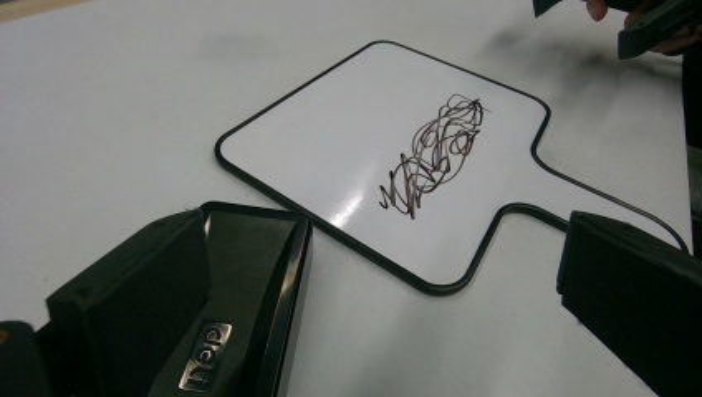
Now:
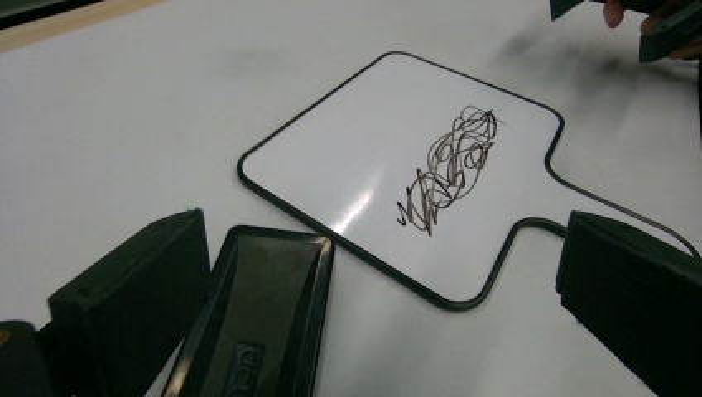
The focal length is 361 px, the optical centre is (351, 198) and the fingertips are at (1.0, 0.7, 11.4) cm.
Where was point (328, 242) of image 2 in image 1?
[304, 220]
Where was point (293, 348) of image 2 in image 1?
[262, 326]
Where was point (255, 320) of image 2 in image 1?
[223, 297]
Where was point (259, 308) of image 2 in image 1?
[227, 285]
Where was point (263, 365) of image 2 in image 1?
[229, 344]
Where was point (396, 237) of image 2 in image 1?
[378, 220]
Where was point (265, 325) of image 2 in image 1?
[234, 302]
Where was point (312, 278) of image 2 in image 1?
[286, 256]
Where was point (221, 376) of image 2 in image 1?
[183, 355]
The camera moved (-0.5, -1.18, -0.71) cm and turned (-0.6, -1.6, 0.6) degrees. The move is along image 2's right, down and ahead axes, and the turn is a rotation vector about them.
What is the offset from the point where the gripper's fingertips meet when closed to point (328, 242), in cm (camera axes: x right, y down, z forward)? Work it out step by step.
Match in image 1: (304, 220)
Lens distortion: small
Corrected for the turn = (304, 220) rotated by (0.6, 1.6, -0.6) degrees = (314, 217)
Shift in y = 217 − 242 = -25 px
Pixels from centre = 217 − 198 = 19 px
Depth = (focal length × move down − pixels from centre × move ahead) ÷ shift = (361 × (-1.18) − 19 × (-0.71)) ÷ (-25) = (-425.98 − (-13.49)) ÷ (-25) = -412.49 ÷ (-25) = 16.5 cm
Right of the camera = (x − centre x) × depth ÷ focal length = (328 − 351) × 16.5 ÷ 361 = -1.1 cm
Down from the camera = (y − centre y) × depth ÷ focal length = (242 − 198) × 16.5 ÷ 361 = 2.0 cm
Offset = (right, down, depth) − fingertips = (-1.1, 2.0, 16.5) − (1.0, 0.7, 11.4) = (-2.1, 1.3, 5.1) cm
Between the fingers? no
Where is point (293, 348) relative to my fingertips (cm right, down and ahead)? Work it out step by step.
Match in image 1: (262, 326)
Lens distortion: small
Corrected for the turn = (262, 326) rotated by (0.6, 1.6, -0.6) degrees = (274, 322)
Shift in y = 322 − 348 = -26 px
Pixels from centre = 322 − 198 = 124 px
Depth = (focal length × move down − pixels from centre × move ahead) ÷ shift = (361 × (-1.18) − 124 × (-0.71)) ÷ (-26) = (-425.98 − (-88.04)) ÷ (-26) = -337.94 ÷ (-26) = 13.0 cm
Right of the camera = (x − centre x) × depth ÷ focal length = (293 − 351) × 13.0 ÷ 361 = -2.1 cm
Down from the camera = (y − centre y) × depth ÷ focal length = (348 − 198) × 13.0 ÷ 361 = 5.4 cm
Offset = (right, down, depth) − fingertips = (-2.1, 5.4, 13.0) − (1.0, 0.7, 11.4) = (-3.1, 4.7, 1.6) cm
Between the fingers? no
